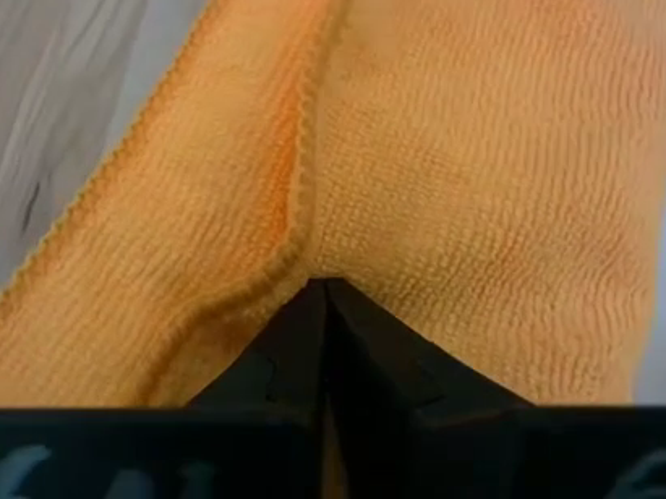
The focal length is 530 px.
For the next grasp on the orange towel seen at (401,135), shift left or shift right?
Right.
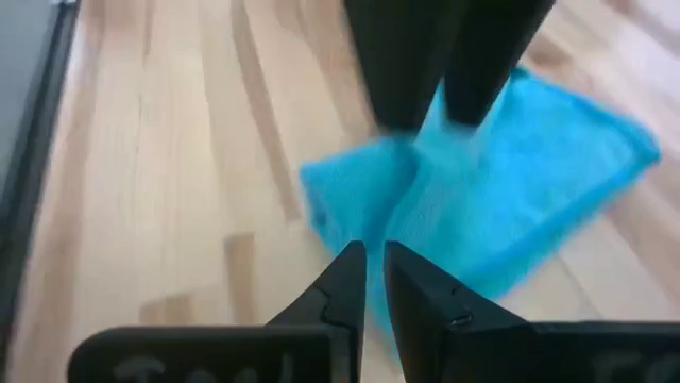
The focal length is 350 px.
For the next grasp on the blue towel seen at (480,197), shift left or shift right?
Right.
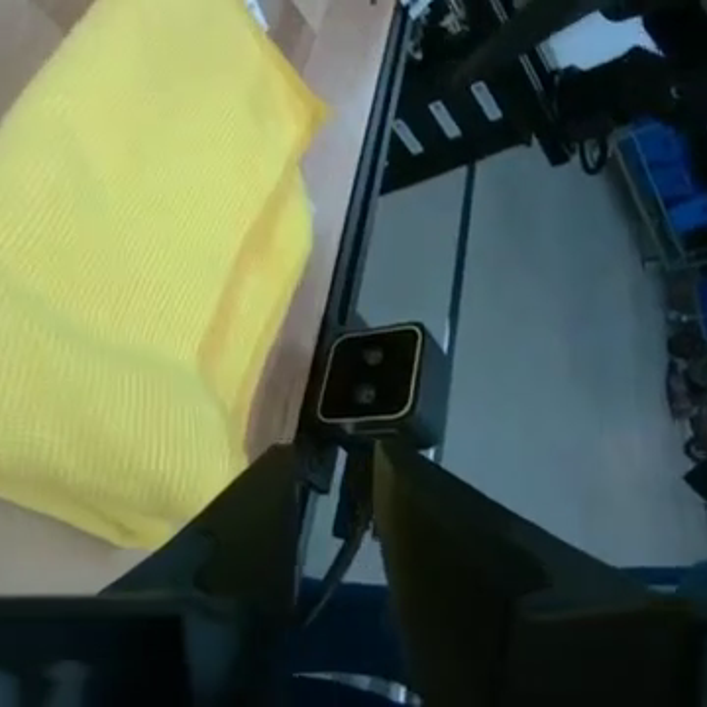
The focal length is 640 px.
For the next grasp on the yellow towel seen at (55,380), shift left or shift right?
Left.
